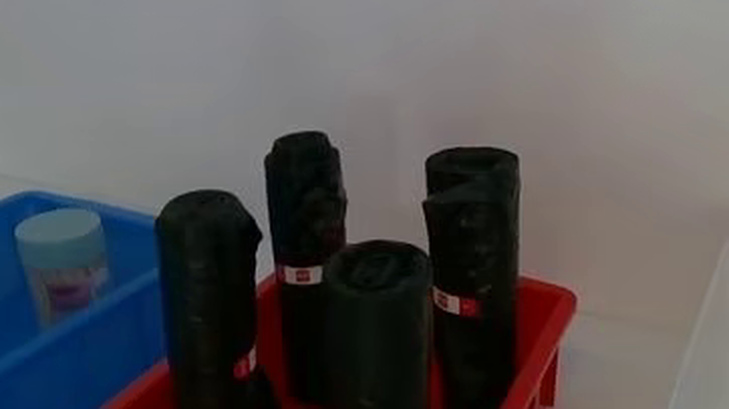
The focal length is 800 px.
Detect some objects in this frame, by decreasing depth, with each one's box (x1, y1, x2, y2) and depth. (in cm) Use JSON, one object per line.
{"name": "small jar", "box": [14, 208, 111, 328], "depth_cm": 48.0}
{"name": "black plastic bag roll", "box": [264, 131, 346, 405], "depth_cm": 41.2}

